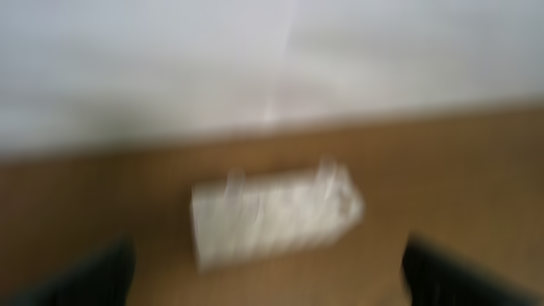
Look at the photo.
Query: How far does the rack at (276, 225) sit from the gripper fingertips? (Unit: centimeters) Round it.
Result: 19
